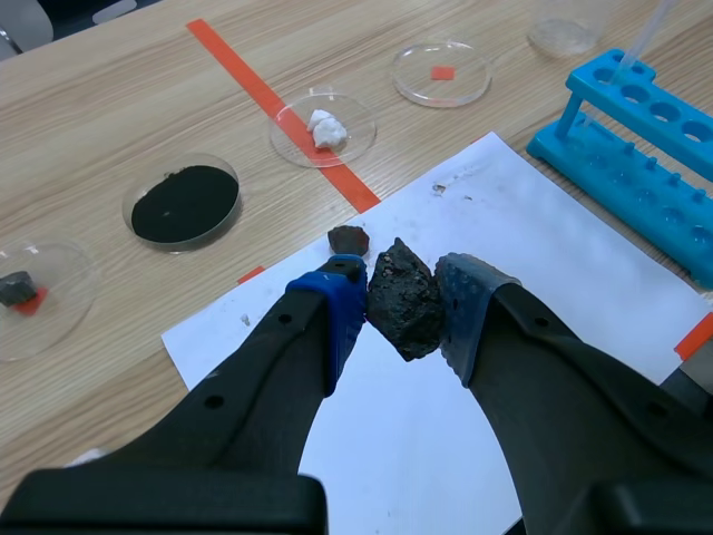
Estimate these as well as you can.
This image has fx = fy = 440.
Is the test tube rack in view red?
No, the rack is blue.
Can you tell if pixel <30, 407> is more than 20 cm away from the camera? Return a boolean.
True
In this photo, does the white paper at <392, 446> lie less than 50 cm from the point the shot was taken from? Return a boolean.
True
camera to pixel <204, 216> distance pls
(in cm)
32.7 cm.
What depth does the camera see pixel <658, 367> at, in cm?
26.3 cm.
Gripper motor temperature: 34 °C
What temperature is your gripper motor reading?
34 °C
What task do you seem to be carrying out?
Picking up and moving rock samples
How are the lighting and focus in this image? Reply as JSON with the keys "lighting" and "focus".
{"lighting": "bright and even", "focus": "mostly sharp"}
